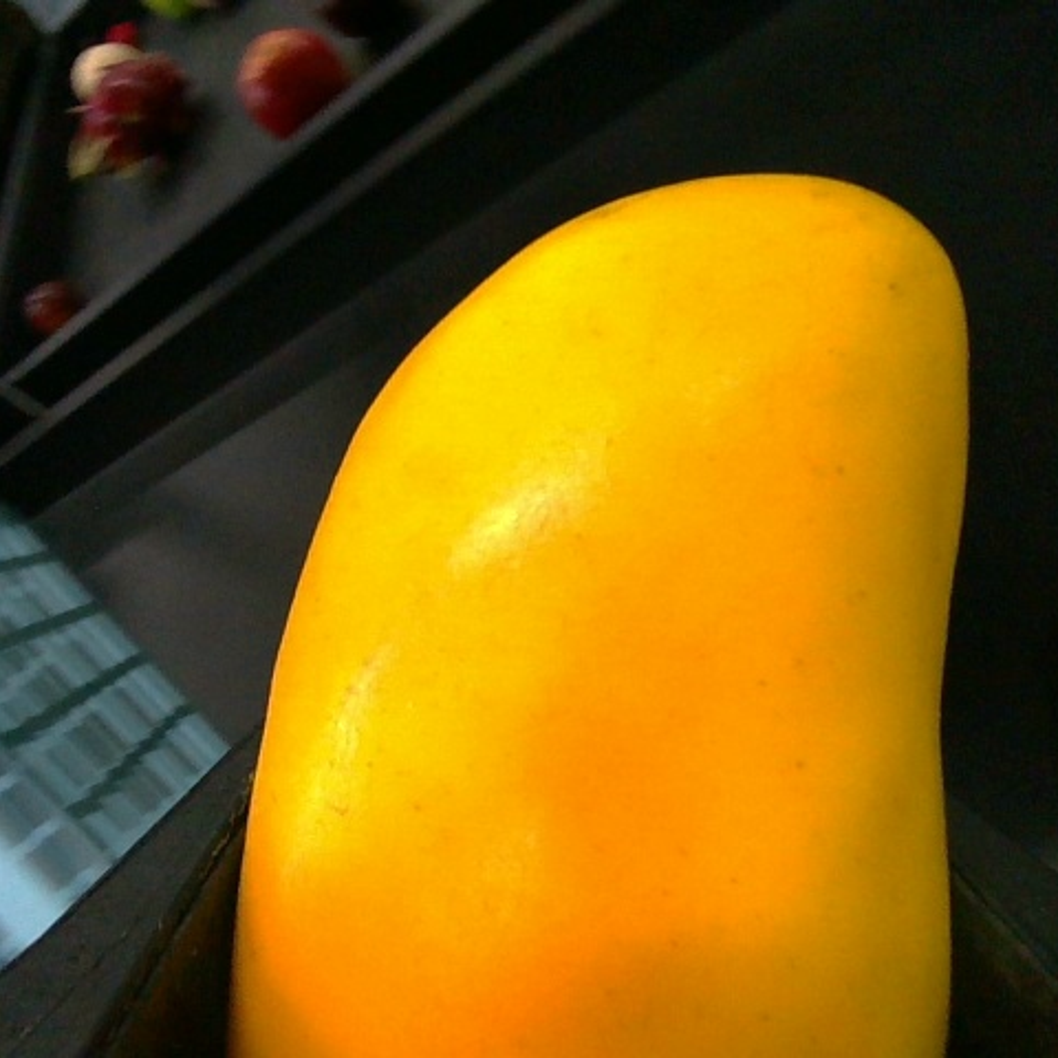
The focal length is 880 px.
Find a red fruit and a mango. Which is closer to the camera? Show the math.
Red fruit: pixel (51, 303), depth ≈ 94.6 cm
Mango: pixel (600, 799), depth ≈ 6.1 cm
Depths: 6.1 < 94.6
Answer: mango
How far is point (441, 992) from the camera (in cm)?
6.0
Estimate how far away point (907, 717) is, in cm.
6.4
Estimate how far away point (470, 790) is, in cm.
6.2
